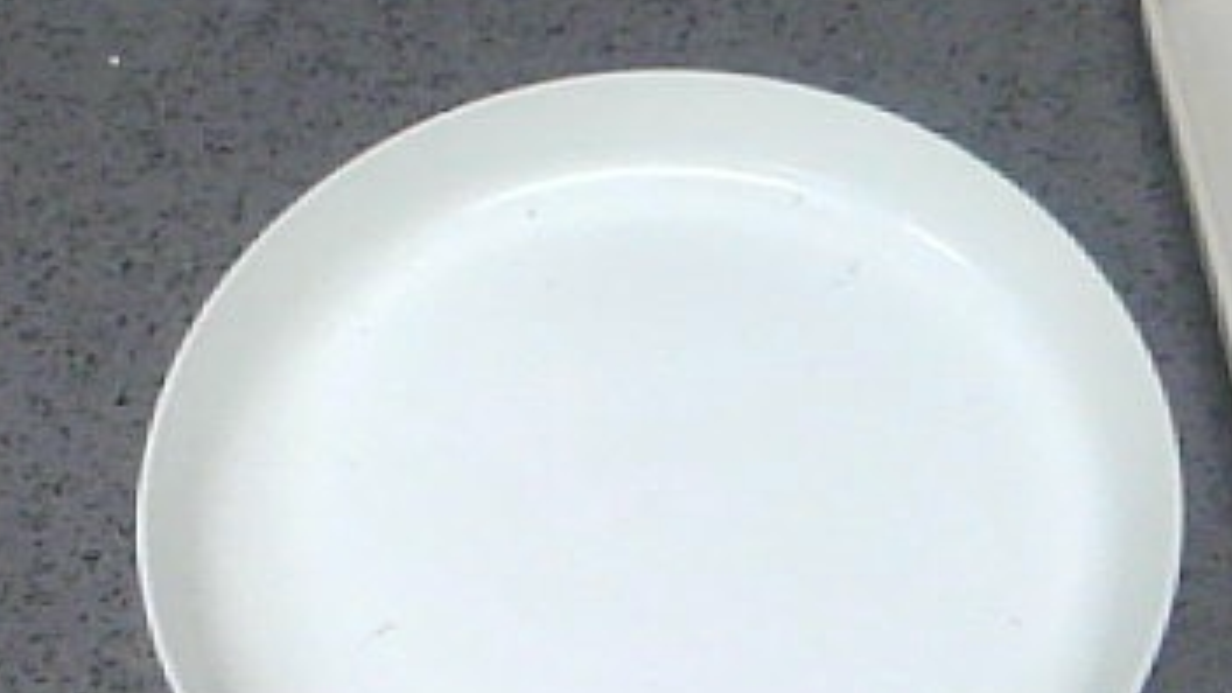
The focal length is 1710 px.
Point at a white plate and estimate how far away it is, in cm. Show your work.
Pixel: (663, 453)
Opposite edges: (138, 521), (1177, 521)
Size in the image = 1177 - 138 = 1039 px
Actual size ≈ 18.3 cm
Distance = focal length × actual size / size in the image = 1710 × 18.3 / 1039 = 30.1 cm
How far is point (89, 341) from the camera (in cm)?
35.8
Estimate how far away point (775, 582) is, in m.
0.313
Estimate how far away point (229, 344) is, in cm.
33.4
